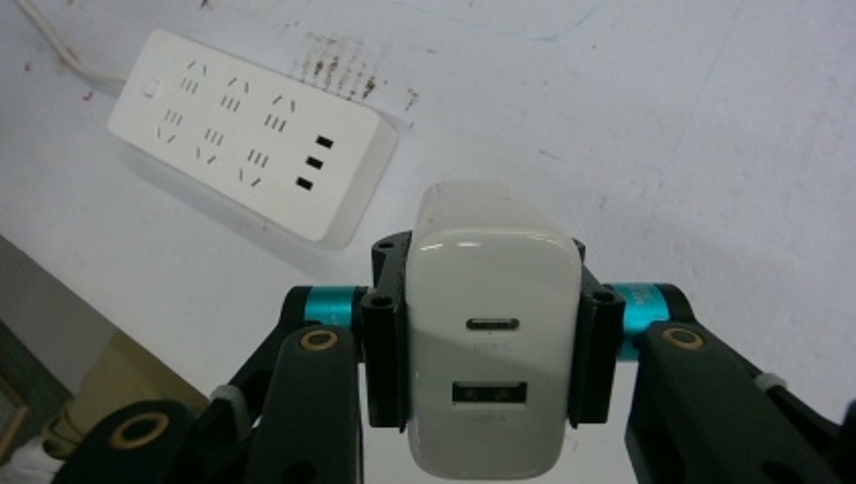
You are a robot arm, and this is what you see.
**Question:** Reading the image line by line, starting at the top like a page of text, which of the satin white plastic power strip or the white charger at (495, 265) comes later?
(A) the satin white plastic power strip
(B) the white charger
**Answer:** B

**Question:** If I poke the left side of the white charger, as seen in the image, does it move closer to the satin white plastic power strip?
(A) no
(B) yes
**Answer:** A

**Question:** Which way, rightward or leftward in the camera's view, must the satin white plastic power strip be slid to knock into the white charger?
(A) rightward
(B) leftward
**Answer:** A

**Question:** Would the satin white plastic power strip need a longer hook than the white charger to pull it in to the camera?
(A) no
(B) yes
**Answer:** B

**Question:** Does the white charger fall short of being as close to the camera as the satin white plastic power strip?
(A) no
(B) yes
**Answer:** A

